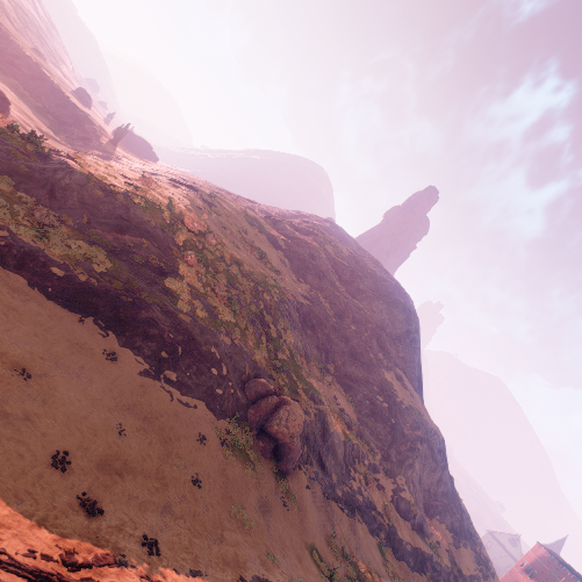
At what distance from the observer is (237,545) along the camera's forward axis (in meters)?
13.4

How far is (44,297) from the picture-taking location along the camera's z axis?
15.9m

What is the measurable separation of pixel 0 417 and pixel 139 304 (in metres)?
9.33

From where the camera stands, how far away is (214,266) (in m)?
27.0

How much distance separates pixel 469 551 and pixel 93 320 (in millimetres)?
49303

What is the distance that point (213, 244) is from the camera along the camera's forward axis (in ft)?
94.3

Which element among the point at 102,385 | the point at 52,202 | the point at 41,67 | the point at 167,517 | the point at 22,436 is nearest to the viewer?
the point at 22,436

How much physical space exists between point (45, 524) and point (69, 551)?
2.97 feet

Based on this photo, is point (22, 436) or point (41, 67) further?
point (41, 67)

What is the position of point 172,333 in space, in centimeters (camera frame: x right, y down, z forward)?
(-608, 224, 1938)

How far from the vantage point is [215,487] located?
15496mm

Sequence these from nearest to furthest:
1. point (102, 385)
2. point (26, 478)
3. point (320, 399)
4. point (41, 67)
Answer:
point (26, 478) → point (102, 385) → point (320, 399) → point (41, 67)

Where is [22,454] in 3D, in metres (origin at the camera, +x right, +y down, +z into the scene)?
(-6.80, 4.18, 9.59)

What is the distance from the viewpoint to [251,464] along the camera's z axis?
750 inches

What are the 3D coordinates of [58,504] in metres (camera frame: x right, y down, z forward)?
(-5.65, 5.22, 9.12)

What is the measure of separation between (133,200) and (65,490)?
17.7 meters

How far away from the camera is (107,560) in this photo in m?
8.26

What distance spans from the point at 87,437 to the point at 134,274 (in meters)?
10.0

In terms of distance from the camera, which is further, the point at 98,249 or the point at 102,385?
the point at 98,249

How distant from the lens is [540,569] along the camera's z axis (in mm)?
56763

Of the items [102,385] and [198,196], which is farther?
[198,196]

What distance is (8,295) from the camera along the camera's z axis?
14327mm

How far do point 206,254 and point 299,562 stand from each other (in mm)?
19352
